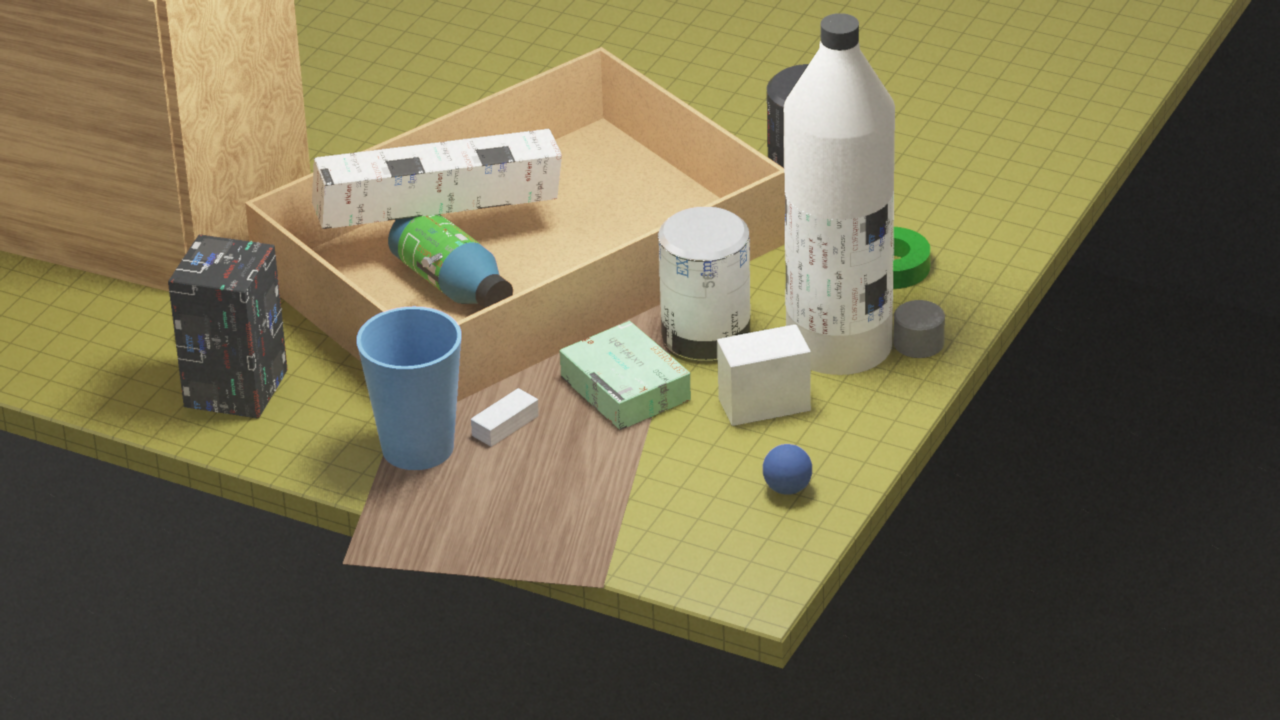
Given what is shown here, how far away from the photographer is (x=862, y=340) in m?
3.120

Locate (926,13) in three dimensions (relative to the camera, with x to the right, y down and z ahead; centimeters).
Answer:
(26.9, -32.5, 358.5)

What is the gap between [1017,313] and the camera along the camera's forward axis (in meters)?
3.207

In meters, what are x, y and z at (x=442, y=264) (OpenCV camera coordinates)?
(-0.166, -0.080, 3.202)

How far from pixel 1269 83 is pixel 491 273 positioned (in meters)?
1.600

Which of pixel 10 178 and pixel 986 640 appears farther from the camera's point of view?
pixel 986 640

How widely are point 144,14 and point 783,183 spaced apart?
0.562 m

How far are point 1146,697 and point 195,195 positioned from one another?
4.646 feet

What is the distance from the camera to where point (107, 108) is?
3.166 m

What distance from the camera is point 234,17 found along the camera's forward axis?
3.194m

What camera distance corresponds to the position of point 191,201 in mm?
3195

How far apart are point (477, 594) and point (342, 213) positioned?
1.177 meters

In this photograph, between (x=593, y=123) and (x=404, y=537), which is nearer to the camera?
(x=404, y=537)

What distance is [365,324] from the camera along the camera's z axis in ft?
9.919

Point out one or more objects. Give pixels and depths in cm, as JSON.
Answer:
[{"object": "box", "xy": [228, 325], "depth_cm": 306.0}, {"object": "cup", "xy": [412, 383], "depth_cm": 298.6}]

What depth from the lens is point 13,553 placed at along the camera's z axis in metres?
4.403

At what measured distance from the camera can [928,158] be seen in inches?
133.40
